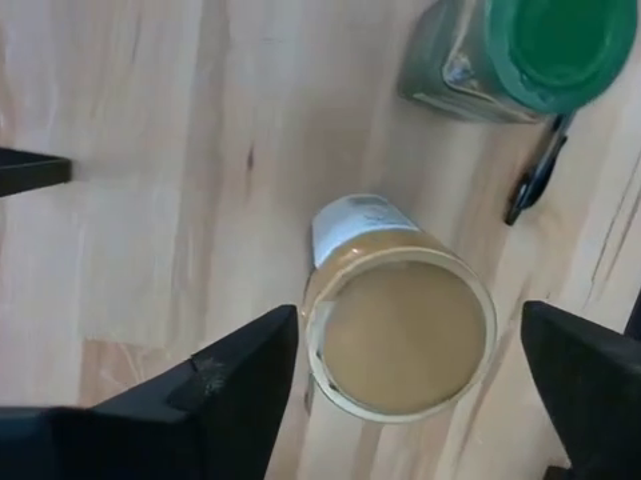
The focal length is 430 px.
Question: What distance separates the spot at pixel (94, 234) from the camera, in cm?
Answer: ~22.9 cm

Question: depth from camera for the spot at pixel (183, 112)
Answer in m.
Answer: ~0.214 m

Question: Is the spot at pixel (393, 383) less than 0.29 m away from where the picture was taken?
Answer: yes

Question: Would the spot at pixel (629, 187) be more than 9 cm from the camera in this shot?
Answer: yes

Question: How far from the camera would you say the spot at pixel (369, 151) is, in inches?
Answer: ~8.8 in

